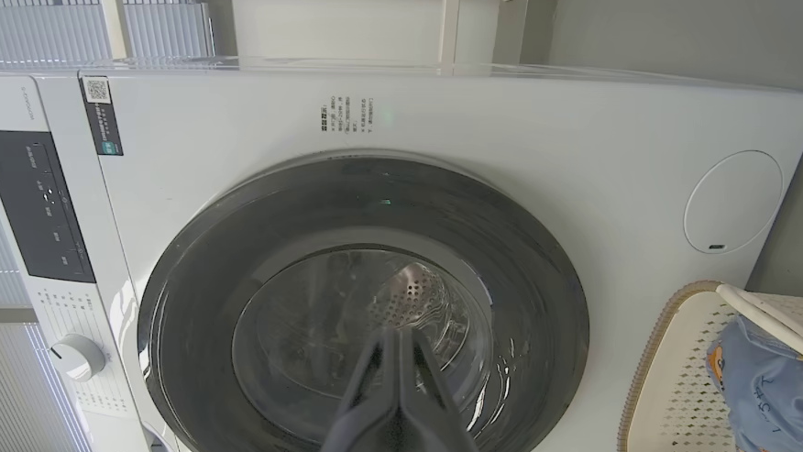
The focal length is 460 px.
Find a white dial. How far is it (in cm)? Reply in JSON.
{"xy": [77, 357], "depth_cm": 48.9}
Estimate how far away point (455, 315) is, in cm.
52.9
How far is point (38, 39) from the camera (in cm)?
132.2
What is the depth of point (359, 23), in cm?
112.7
